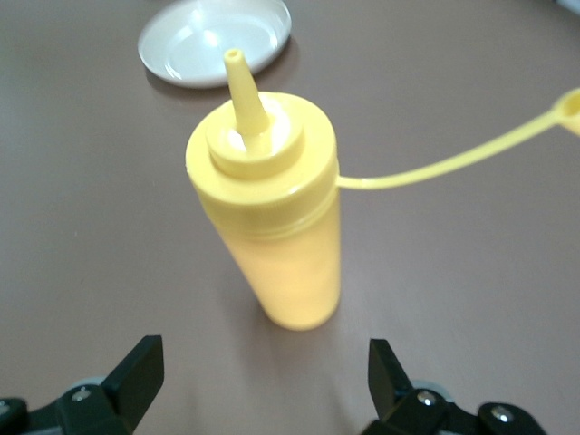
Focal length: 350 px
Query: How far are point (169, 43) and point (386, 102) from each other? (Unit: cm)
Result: 30.8 centimeters
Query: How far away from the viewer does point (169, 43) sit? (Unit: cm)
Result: 47.4 centimeters
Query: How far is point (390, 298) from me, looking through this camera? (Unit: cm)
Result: 26.2 centimeters
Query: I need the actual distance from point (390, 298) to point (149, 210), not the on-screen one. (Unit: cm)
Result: 23.2 centimeters
